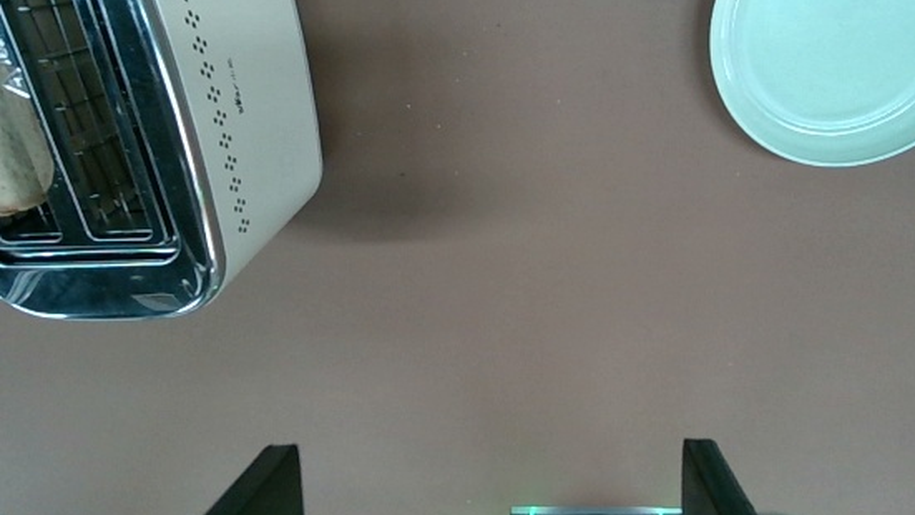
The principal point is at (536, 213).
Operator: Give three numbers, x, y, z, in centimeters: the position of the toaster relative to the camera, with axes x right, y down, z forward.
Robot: (-19.3, -3.4, 32.8)
